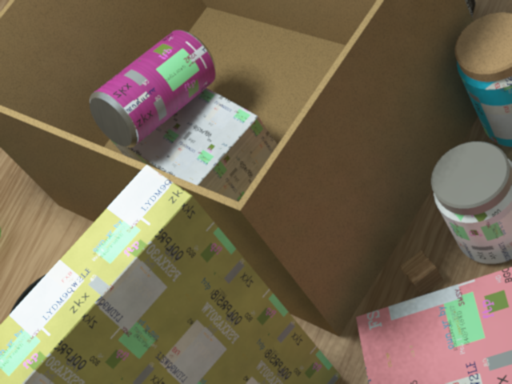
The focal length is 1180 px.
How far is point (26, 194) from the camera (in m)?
1.347
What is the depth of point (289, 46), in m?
1.299
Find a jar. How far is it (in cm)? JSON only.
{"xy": [477, 200], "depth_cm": 97.5}
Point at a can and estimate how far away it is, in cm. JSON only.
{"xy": [153, 88], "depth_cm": 114.9}
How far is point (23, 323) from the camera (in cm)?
82.4
